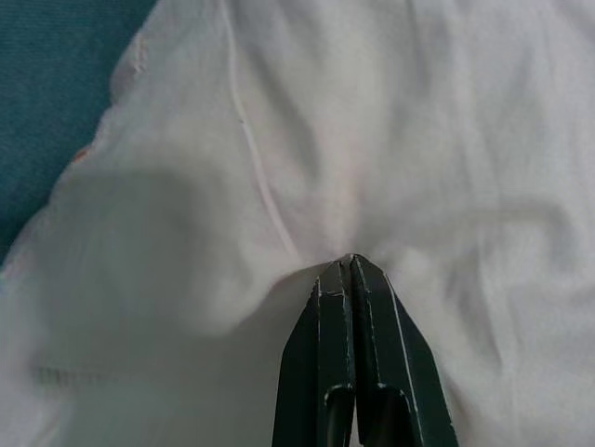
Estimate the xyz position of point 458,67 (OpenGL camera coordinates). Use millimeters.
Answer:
(41, 40, -97)

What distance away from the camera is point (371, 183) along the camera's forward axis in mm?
100

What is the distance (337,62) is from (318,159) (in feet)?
0.084

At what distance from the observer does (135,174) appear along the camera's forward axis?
10.1 centimetres

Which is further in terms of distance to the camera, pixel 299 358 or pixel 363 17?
pixel 363 17

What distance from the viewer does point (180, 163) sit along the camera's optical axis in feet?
0.322

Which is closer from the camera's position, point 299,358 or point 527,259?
point 299,358

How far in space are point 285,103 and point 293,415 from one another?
2.82 inches

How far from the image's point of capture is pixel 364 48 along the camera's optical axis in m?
0.098

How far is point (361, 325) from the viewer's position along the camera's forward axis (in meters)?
0.080

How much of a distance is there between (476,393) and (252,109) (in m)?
0.093

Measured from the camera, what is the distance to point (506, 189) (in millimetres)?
96

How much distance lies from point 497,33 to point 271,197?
0.232 ft

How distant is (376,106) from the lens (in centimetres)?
9.7

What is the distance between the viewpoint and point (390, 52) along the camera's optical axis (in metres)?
0.097

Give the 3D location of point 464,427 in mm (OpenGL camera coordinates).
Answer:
(41, -52, -95)

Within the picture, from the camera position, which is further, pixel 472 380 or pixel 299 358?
pixel 472 380

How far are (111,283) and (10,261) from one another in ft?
0.118

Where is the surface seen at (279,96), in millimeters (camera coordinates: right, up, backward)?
(-6, 32, -97)

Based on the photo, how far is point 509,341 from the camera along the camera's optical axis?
0.096m
